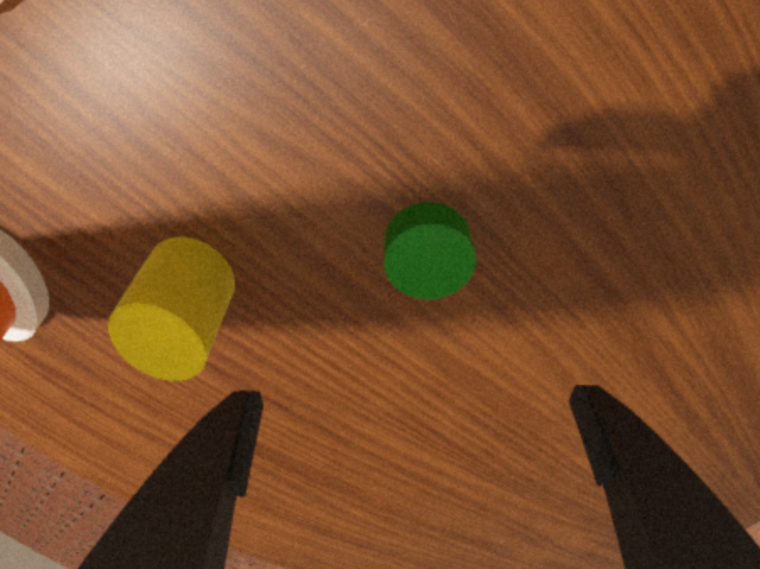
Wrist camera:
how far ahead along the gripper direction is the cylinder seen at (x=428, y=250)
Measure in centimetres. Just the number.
11
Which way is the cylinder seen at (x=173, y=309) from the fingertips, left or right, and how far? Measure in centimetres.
left: 10
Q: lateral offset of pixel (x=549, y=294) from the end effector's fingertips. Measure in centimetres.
right: 9
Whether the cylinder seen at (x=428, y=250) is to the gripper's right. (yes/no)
Yes.
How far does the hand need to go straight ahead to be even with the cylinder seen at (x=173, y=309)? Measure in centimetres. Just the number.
8
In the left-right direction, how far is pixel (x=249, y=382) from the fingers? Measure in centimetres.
left: 9
